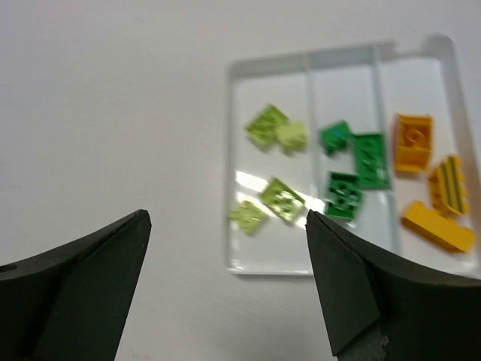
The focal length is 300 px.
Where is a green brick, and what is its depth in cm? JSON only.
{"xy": [279, 198], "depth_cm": 33.7}
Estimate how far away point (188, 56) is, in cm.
44.0
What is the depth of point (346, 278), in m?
0.10
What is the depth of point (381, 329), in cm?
7.3
